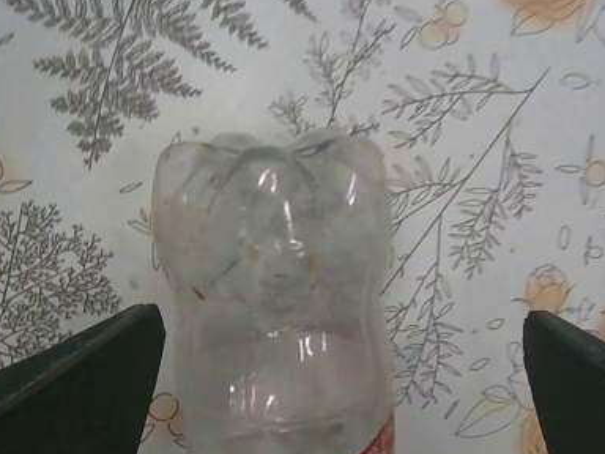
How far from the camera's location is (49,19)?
0.188 meters

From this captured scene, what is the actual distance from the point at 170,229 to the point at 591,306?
15.6 centimetres

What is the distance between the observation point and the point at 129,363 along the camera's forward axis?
0.133 metres

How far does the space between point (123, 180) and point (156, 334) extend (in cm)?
6.0

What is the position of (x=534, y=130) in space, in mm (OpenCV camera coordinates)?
(81, -34, 210)

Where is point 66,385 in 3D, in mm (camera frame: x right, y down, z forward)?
(-39, 27, 105)

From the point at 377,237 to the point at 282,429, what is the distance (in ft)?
0.170

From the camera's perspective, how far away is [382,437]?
16.2 cm

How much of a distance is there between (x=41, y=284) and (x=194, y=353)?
0.066m

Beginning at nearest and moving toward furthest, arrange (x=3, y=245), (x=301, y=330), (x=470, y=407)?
(x=301, y=330)
(x=3, y=245)
(x=470, y=407)

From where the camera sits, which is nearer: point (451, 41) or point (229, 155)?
point (229, 155)

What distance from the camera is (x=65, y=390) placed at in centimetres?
10.4

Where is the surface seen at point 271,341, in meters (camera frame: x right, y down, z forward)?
(-0.007, 0.027, 0.144)

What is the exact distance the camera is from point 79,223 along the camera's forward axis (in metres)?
0.193

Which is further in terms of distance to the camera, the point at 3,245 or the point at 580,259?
the point at 580,259

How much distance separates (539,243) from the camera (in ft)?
0.700

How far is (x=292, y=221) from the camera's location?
0.457ft

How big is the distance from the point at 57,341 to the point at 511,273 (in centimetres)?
15.1

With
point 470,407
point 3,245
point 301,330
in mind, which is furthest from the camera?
point 470,407

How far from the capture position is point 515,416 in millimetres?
217

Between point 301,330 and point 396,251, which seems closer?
point 301,330

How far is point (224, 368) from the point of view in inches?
5.87

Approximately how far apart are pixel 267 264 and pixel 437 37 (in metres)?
0.109
